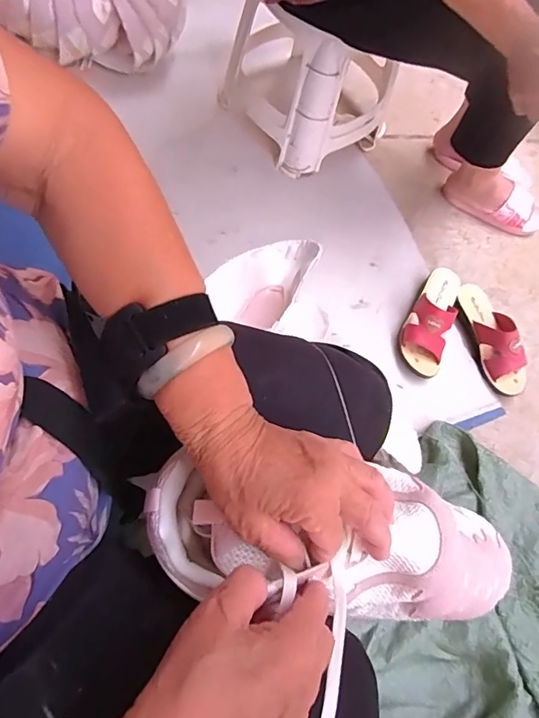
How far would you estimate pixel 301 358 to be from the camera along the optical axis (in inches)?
15.75

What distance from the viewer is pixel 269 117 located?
945mm

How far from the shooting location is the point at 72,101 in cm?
25.2

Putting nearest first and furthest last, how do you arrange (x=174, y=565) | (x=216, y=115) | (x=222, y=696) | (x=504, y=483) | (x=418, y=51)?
1. (x=222, y=696)
2. (x=174, y=565)
3. (x=418, y=51)
4. (x=504, y=483)
5. (x=216, y=115)

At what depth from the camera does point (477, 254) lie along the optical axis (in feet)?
3.359

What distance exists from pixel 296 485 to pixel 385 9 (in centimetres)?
72.9

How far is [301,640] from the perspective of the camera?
0.239m

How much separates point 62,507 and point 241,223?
0.763m

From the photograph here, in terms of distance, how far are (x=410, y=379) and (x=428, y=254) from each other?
309mm

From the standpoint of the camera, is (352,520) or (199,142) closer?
(352,520)

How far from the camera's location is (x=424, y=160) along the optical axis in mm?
1097

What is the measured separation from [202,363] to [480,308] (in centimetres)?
80.7

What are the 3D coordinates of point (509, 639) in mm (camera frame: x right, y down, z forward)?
(373, 436, 739)

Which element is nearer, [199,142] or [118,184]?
[118,184]

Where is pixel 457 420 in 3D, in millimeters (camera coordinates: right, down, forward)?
(346, 114, 875)

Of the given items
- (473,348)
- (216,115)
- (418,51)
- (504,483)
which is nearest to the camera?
(418,51)

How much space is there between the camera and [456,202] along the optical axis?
1038 mm

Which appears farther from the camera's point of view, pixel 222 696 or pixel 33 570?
pixel 33 570

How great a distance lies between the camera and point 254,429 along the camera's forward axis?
28.3 cm

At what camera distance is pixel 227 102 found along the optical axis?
1007mm

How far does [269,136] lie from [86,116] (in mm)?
809

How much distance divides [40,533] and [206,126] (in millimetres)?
950

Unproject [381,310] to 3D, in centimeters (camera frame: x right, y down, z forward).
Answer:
(21.9, -9.5, 93.4)
